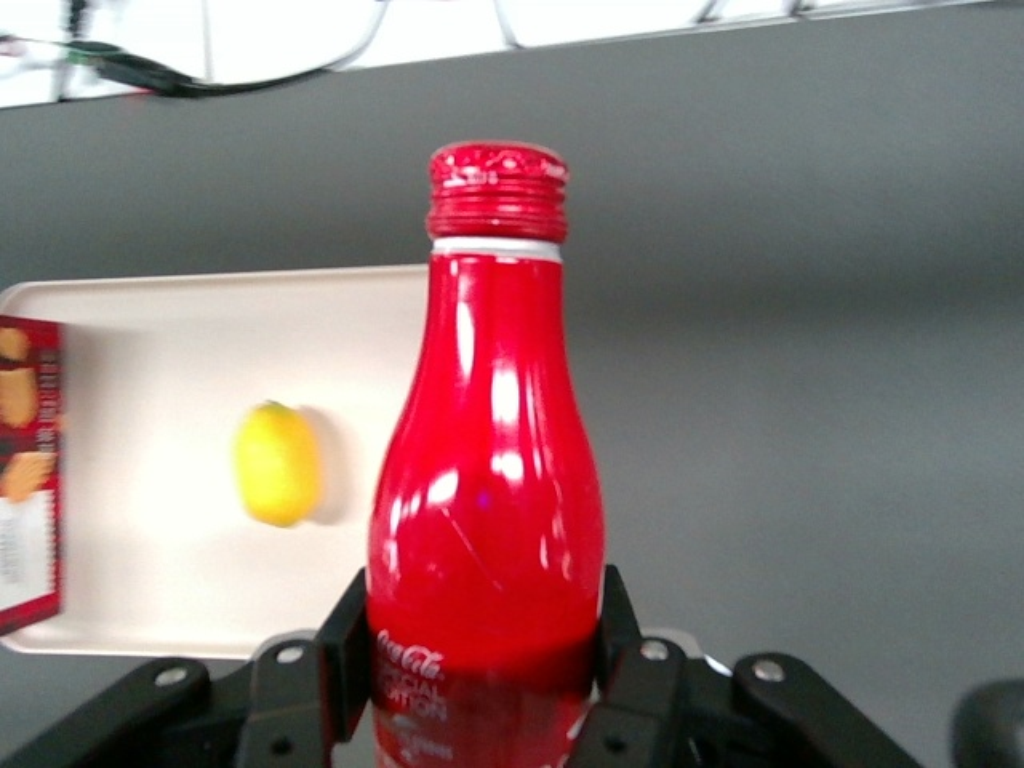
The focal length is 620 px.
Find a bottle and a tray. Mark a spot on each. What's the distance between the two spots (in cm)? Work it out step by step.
Bottle: at (485, 564), depth: about 11.3 cm
Tray: at (172, 572), depth: about 43.6 cm
Offset in the image plane: about 26.2 cm
Depth offset = 43.6 - 11.3 = 32.3 cm
Distance = sqrt(offset in the image plane^2 + depth offset^2) = sqrt(26.2^2 + 32.3^2) = 41.6 cm
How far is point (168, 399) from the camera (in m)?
0.44
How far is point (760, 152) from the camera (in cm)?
41.2
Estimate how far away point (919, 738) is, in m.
0.39
